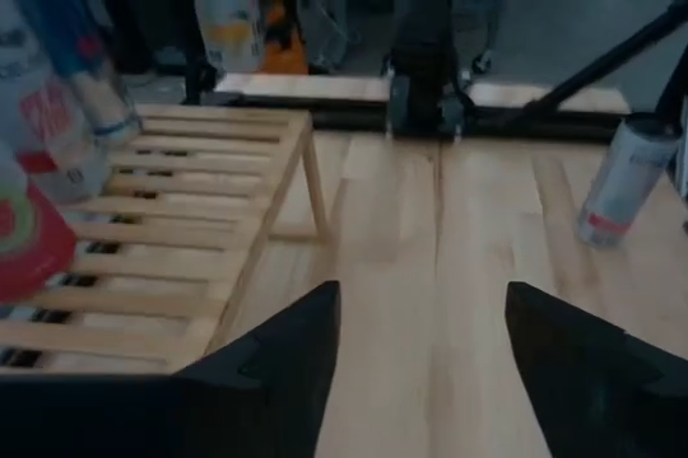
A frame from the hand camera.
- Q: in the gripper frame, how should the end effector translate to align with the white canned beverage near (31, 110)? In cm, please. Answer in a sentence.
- Jog 23.7cm left and 4.1cm up.
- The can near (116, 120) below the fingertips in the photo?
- No.
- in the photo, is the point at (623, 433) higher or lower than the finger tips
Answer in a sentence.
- The point at (623, 433) is lower in the photo.
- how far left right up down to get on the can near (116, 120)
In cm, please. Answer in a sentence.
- Go 24.4cm left and 2.7cm up.
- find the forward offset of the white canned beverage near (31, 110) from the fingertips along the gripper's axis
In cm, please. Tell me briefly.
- 16.9cm along the approach axis.
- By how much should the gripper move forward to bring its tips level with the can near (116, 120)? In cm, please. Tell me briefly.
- Around 26.0cm forward.
